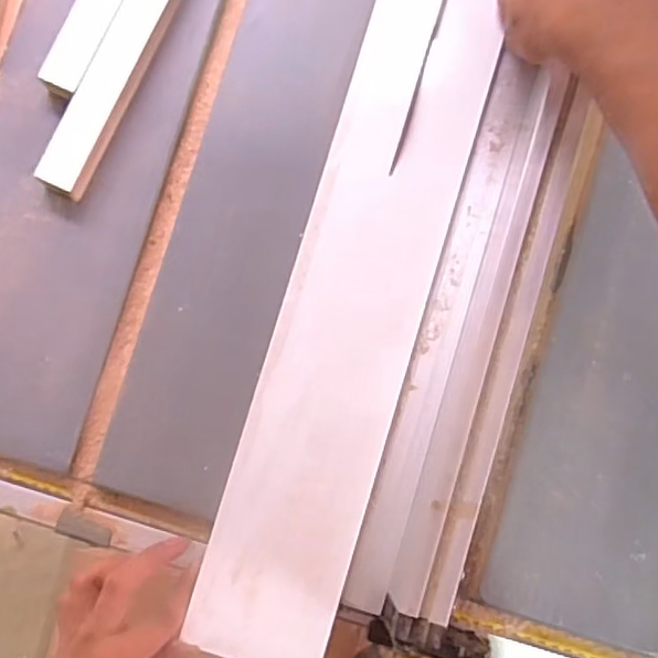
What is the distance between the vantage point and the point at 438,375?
50.8 centimetres

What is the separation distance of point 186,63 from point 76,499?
354 millimetres

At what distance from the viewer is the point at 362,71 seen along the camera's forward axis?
0.547 meters

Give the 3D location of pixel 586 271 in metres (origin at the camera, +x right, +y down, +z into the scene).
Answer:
(0.195, -0.041, 0.541)

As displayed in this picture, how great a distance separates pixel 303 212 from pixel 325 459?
184 mm

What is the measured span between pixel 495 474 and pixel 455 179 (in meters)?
0.222

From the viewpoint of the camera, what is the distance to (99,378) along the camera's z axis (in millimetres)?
519

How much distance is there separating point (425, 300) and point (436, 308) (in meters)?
0.015

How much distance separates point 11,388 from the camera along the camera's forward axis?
0.511 metres

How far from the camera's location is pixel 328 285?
1.690 ft

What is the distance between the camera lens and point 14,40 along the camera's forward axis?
564 millimetres

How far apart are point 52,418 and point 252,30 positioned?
0.341m

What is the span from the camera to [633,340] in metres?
0.526

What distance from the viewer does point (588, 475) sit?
1.667 ft

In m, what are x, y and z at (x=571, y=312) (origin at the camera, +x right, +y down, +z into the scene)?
(0.182, -0.009, 0.533)

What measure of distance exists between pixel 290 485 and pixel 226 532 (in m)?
0.057

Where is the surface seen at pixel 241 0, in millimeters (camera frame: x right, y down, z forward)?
(-72, -260, 582)

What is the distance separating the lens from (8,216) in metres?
0.536
